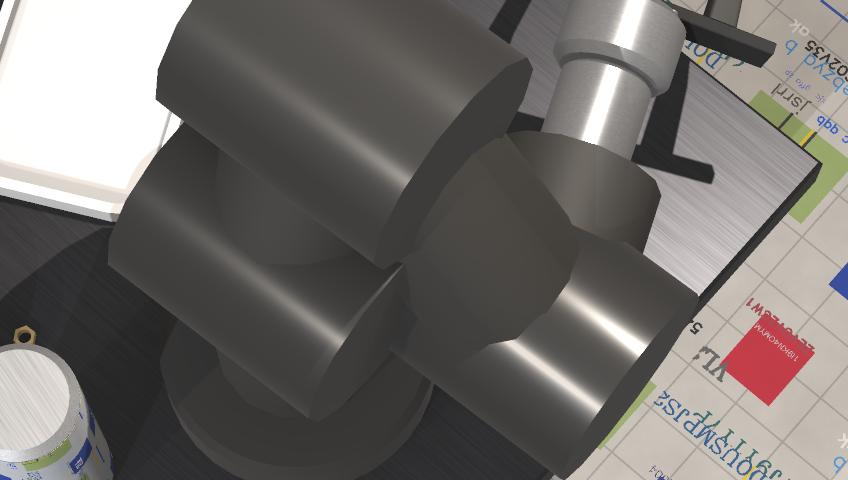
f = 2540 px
Camera-to-point (605, 147) range? I need it in centimetres. Answer in JSON. -> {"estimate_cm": 111.5}
Estimate the distance that separates point (518, 114) and point (105, 428). I need it in centimetres. Answer in JSON. -> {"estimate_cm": 25.8}
What's the range from the camera to point (181, 4)? I need it in centimetres. Answer in JSON. -> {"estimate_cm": 129.3}
Give the depth of point (105, 428) relative to the camera. I need it in centimetres. Answer in JSON. -> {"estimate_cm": 122.5}
